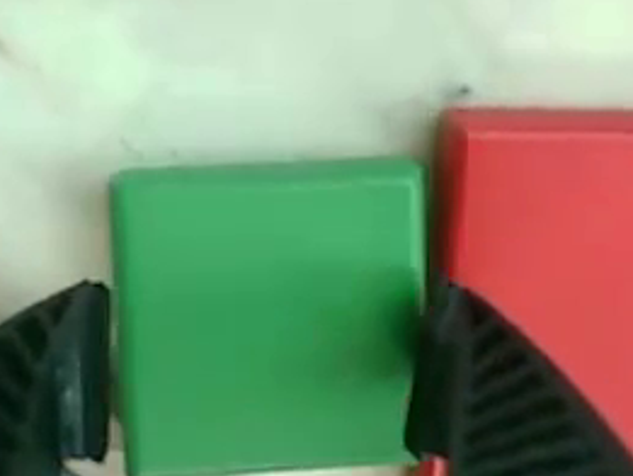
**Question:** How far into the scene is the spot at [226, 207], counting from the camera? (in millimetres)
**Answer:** around 118 mm

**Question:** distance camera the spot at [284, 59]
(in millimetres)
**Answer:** around 122 mm

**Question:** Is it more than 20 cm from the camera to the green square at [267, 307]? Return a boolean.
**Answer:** false

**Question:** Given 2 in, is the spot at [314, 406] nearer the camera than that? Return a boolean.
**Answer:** false

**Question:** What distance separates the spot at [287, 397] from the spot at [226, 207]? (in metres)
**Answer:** around 0.02 m

